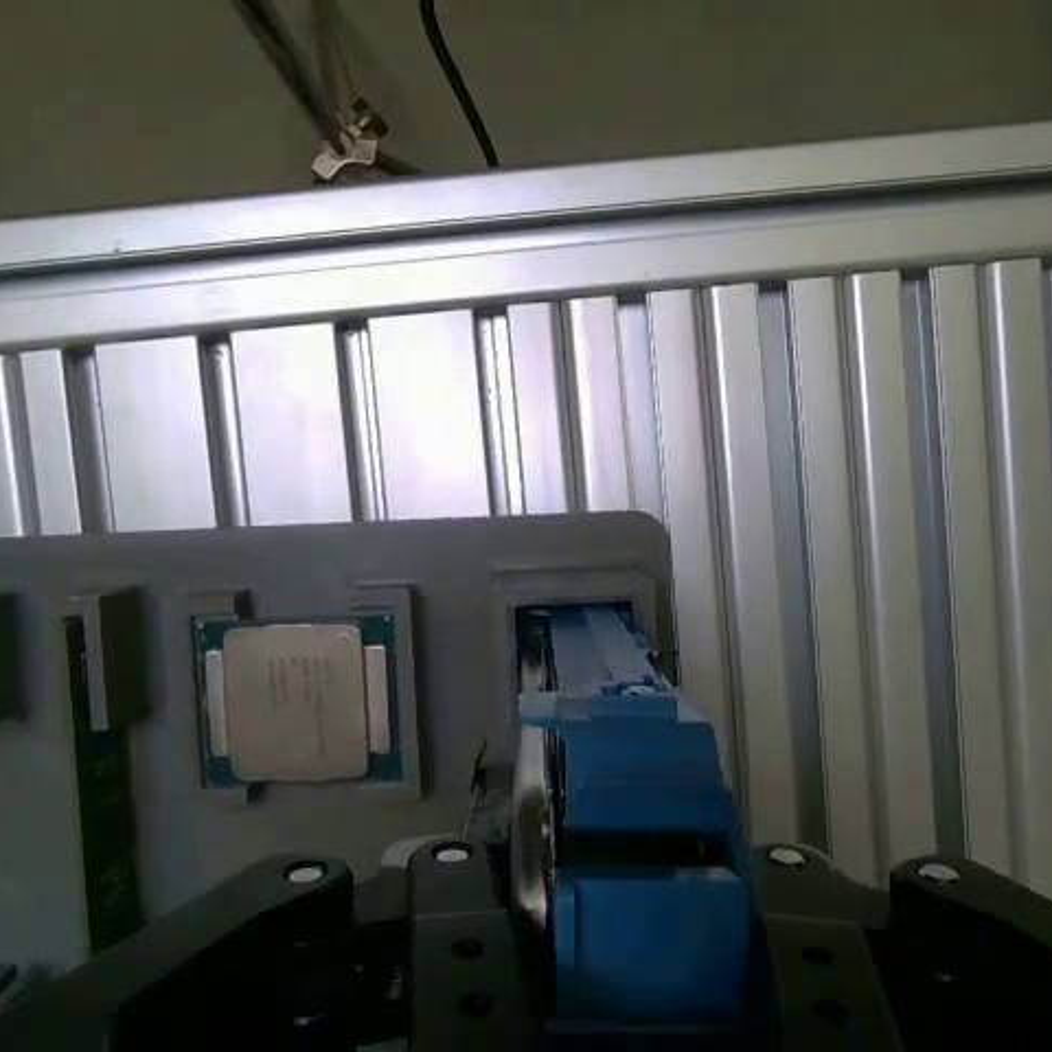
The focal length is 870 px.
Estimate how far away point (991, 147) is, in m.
0.241
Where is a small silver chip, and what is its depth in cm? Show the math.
Position in the image: (294, 678)
Endpoints: (292, 626), (300, 781)
Size in pixels = sqrt((300 - 292)^2 + (781 - 626)^2) = 155 px
Real size: about 4.2 cm
Distance = focal length * real size / size in pixels = 870 * 4.2 / 155 = 23.6 cm
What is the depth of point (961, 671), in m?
0.247
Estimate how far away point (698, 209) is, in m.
0.245
